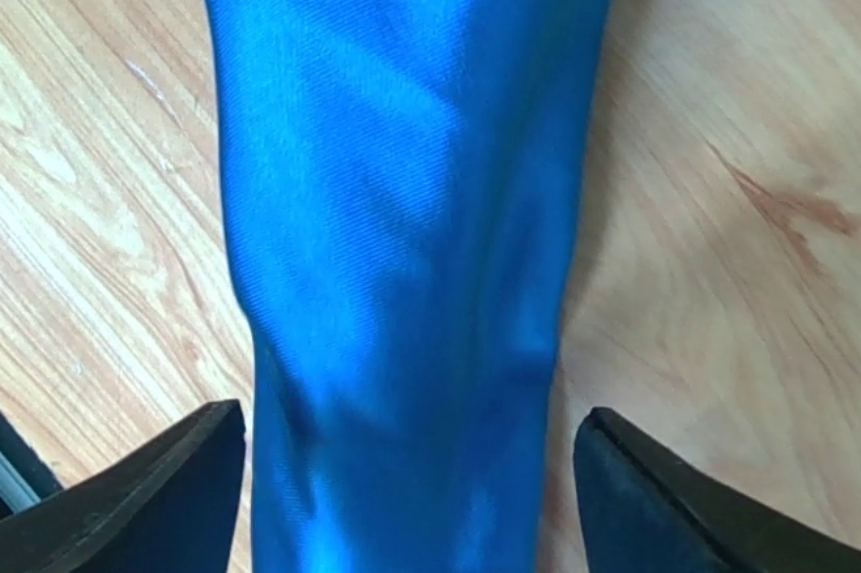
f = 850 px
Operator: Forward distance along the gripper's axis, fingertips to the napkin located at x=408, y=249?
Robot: 12 millimetres
